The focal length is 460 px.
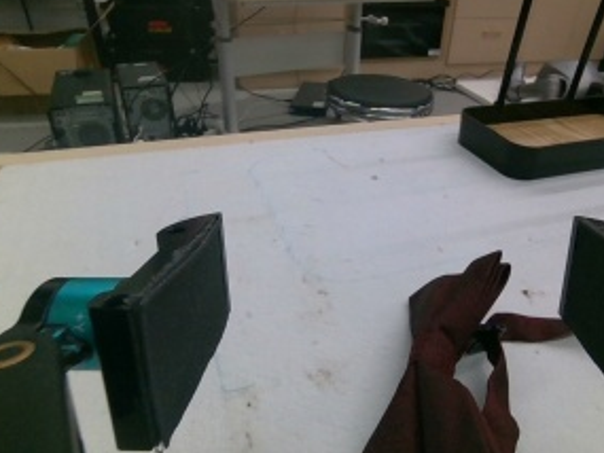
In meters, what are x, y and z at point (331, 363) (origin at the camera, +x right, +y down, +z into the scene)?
(0.014, 0.063, 0.212)

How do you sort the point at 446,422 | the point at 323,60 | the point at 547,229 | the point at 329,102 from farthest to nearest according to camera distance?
the point at 323,60 > the point at 329,102 > the point at 547,229 > the point at 446,422

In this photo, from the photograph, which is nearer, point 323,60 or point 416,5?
point 323,60

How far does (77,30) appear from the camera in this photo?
92.53 inches

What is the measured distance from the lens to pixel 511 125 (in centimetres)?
43.6

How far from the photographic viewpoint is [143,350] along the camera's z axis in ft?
0.23

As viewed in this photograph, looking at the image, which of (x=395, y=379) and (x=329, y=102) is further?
(x=329, y=102)

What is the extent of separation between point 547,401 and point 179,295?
182 millimetres

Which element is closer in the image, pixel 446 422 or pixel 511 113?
pixel 446 422

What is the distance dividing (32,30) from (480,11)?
249.2cm

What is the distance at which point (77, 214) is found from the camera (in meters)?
0.32

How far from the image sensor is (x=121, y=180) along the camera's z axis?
0.36 meters

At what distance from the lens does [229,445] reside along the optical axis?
0.592ft

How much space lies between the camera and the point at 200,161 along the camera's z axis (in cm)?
38.7

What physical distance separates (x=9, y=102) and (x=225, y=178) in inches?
88.76

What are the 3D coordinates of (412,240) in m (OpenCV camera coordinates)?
(0.072, 0.009, 0.292)

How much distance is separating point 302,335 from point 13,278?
162 millimetres

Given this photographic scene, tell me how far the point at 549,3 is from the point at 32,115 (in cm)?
303.3

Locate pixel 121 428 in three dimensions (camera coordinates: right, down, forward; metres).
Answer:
(-0.027, 0.030, 0.072)

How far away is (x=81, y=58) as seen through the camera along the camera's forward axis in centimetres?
219.4

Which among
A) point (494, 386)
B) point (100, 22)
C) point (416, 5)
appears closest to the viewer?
point (494, 386)

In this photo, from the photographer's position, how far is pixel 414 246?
0.29m

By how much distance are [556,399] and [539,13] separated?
332.0 centimetres
